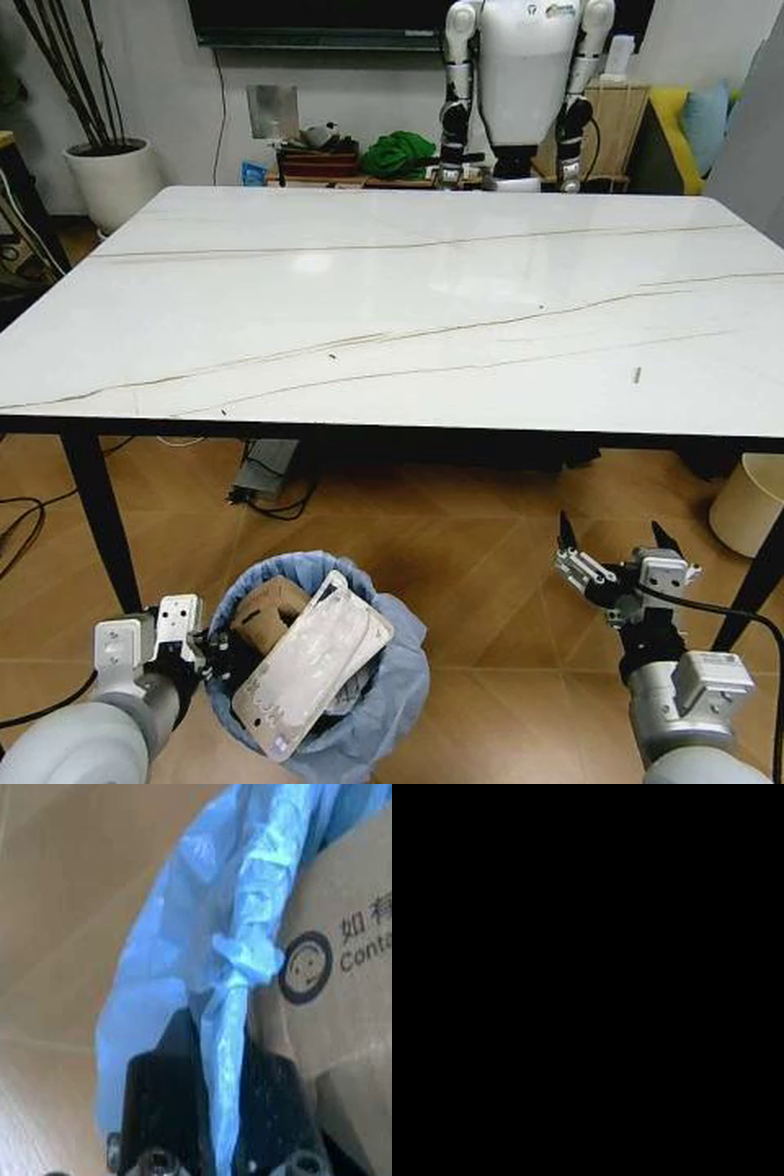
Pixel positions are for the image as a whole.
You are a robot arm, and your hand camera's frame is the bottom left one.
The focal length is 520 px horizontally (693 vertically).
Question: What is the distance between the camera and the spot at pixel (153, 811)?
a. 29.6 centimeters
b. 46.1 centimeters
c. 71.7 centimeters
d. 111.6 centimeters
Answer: c

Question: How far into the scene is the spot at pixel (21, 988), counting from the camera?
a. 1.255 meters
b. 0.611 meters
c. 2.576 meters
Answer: b

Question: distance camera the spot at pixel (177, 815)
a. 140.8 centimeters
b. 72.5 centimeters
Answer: b

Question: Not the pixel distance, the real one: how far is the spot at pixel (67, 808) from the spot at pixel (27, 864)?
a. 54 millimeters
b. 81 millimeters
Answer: b

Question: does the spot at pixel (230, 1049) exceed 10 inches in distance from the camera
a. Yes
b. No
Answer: b

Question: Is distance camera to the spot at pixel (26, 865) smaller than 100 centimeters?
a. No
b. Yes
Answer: b

